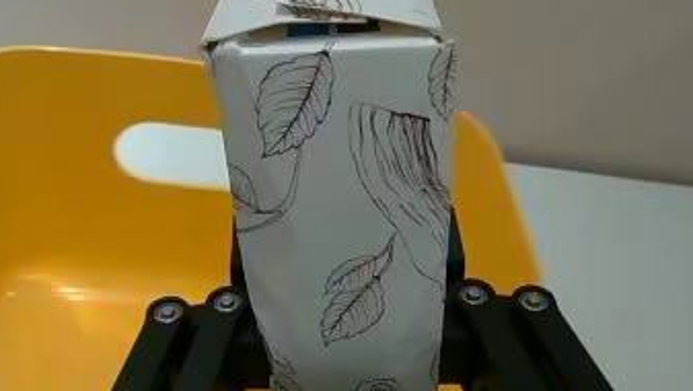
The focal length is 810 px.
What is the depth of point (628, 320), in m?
0.398
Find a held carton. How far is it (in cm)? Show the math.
Position in the image: (338, 122)
Endpoints: (232, 185), (448, 145)
Apparent size = sqrt((448 - 232)^2 + (185 - 145)^2) = 220 px
Actual size: about 3.3 cm
Distance from the camera = focal length * actual size / apparent size = 810 * 3.3 / 220 = 12.2 cm
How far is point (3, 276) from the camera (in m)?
0.330
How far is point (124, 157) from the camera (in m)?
0.414
